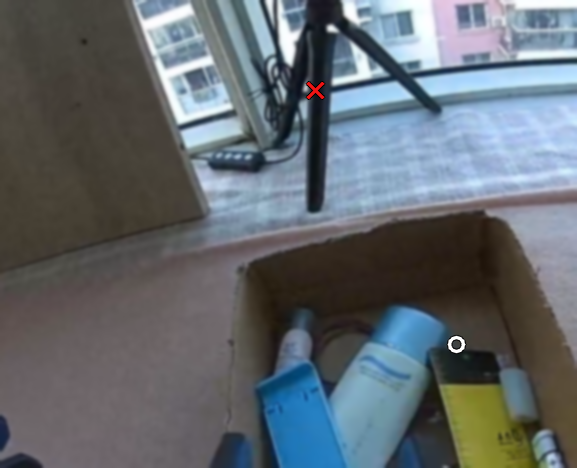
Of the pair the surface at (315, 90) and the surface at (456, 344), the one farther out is the surface at (315, 90).
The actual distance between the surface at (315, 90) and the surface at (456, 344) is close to 0.243 metres.
